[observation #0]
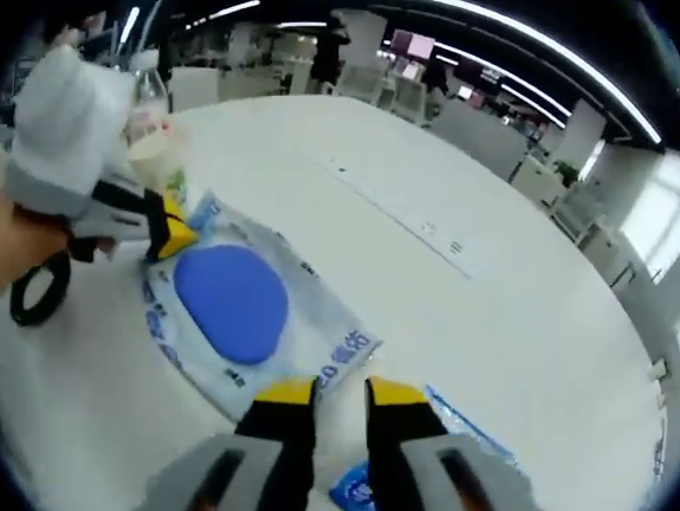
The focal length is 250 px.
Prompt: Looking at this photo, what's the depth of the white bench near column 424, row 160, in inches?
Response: Close to 20.1in.

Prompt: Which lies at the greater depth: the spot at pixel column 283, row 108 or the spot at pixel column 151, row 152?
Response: I think the spot at pixel column 283, row 108.

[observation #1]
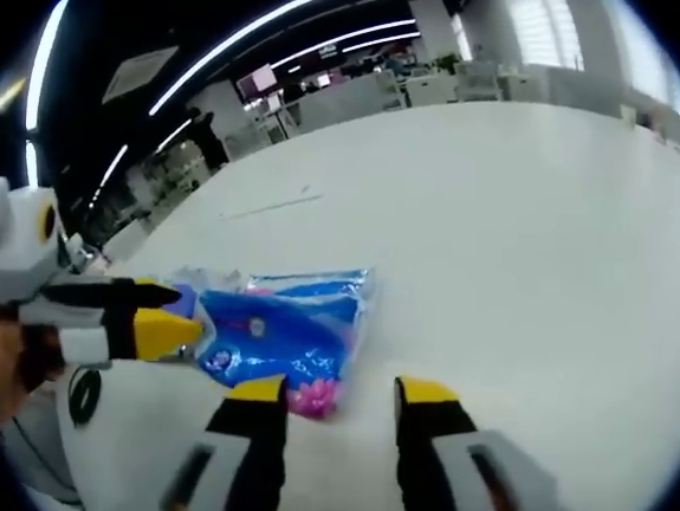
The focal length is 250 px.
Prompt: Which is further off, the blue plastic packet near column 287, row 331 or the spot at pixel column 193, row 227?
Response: The spot at pixel column 193, row 227, by depth.

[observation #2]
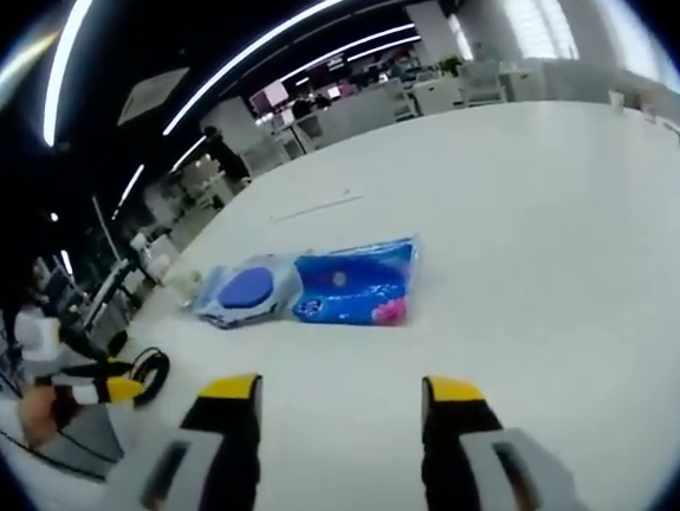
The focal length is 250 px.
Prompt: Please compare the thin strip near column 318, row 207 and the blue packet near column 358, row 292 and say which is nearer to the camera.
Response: That would be the blue packet.

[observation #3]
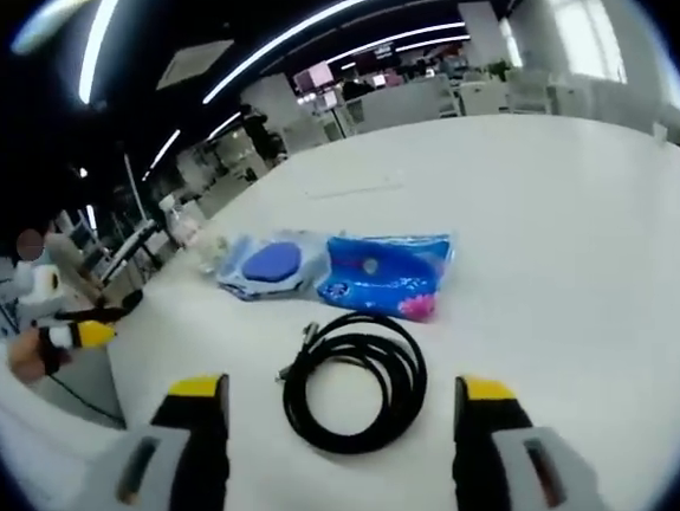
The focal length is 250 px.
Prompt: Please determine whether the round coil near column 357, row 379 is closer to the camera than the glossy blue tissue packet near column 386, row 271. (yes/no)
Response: Yes

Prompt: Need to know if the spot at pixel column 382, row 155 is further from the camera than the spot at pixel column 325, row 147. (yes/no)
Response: No

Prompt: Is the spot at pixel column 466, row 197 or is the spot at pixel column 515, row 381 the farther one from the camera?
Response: It would be the spot at pixel column 466, row 197.

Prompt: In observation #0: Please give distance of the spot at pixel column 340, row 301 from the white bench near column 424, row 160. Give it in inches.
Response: Just about 17.7in.

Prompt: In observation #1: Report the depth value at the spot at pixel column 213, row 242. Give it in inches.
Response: I'd estimate 14.5in.

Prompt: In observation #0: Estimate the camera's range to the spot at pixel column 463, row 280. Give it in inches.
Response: It's 10.2in away.

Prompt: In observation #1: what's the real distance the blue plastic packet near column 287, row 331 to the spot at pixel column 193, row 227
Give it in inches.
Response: Somewhere around 18.2in.

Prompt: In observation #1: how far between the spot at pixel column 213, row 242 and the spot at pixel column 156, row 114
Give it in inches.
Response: Approximately 222.4in.

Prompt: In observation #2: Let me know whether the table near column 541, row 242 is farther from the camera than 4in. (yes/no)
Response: Yes

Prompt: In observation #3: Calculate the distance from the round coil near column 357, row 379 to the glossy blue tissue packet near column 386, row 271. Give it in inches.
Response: 4.5in or so.

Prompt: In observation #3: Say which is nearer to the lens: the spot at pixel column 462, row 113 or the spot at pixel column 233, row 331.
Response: Closer: the spot at pixel column 233, row 331

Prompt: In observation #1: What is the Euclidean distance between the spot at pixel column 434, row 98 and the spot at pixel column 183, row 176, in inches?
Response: Around 176.7in, point to point.

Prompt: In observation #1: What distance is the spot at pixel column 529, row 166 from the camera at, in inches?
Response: About 9.5in.

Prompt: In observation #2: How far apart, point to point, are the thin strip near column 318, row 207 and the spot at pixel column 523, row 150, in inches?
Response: My estimate is 16.6in.

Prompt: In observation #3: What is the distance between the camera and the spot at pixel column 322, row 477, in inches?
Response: The camera is 4.7in from the spot at pixel column 322, row 477.

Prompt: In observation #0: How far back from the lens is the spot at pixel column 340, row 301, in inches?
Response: The depth is 7.6in.

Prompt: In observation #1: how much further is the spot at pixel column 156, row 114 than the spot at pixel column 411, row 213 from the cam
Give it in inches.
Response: The spot at pixel column 156, row 114 is 128.5in farther back.

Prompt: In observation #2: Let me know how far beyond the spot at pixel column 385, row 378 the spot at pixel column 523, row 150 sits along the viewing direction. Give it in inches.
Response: By about 6.4in.

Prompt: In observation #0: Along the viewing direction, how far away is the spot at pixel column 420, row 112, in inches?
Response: It's roughly 82.1in from the lens.

